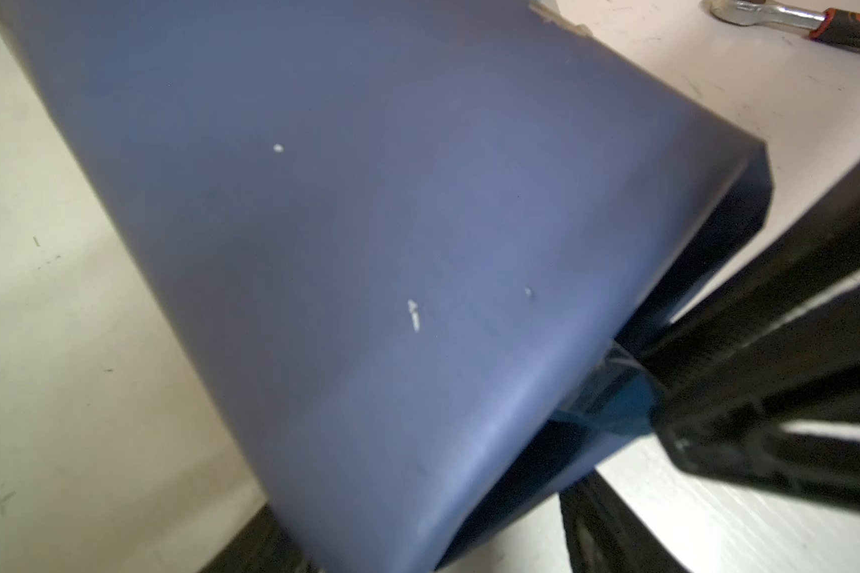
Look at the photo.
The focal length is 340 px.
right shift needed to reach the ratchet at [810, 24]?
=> Yep.
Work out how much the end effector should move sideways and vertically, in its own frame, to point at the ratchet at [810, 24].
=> Right by 28.6 cm, up by 13.8 cm.
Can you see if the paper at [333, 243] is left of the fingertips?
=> Yep.
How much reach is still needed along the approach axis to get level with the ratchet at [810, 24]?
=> 25.1 cm.
